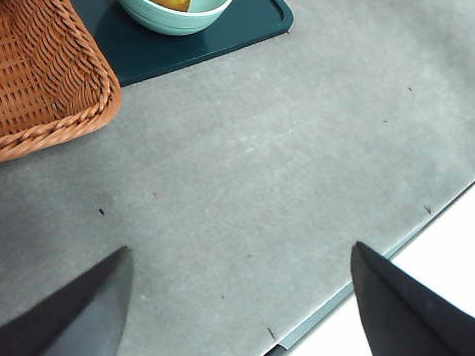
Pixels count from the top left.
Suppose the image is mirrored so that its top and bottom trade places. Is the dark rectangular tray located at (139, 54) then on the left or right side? left
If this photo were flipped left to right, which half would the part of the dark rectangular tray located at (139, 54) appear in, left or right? right
